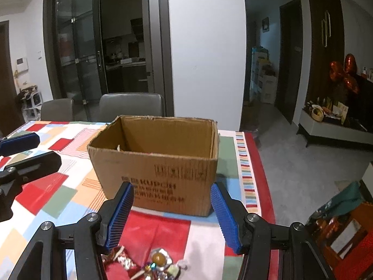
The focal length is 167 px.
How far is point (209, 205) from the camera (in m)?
0.28
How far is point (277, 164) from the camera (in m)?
1.46
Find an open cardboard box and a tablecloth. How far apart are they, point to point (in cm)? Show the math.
Open cardboard box: pixel (158, 169), depth ≈ 25.9 cm
Tablecloth: pixel (47, 191), depth ≈ 36.2 cm
Gap in the image plane ≈ 35.0 cm
Depth gap = 36.2 − 25.9 = 10.3 cm
Total distance = √(gap in the image plane² + depth gap²) = √(35.0² + 10.3²) = 36.5 cm
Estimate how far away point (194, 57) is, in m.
1.18
